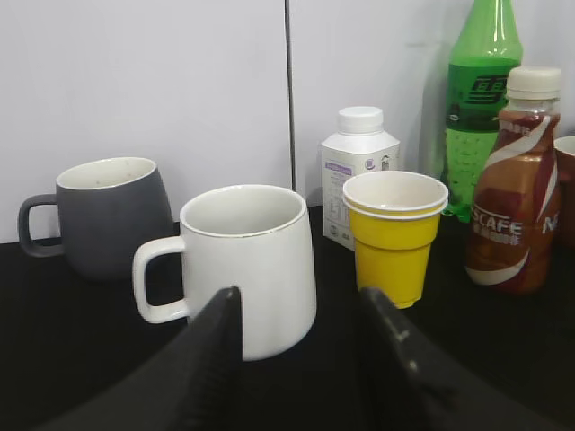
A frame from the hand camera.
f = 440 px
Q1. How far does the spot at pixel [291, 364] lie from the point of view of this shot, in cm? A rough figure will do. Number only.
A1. 26

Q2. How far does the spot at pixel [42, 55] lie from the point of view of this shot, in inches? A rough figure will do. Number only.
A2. 15

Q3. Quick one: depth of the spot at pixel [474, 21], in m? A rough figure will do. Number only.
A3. 0.39

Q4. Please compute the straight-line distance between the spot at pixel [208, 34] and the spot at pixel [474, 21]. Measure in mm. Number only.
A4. 235

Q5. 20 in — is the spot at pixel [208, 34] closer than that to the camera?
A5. Yep.

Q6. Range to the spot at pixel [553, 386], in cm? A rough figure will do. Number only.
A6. 24

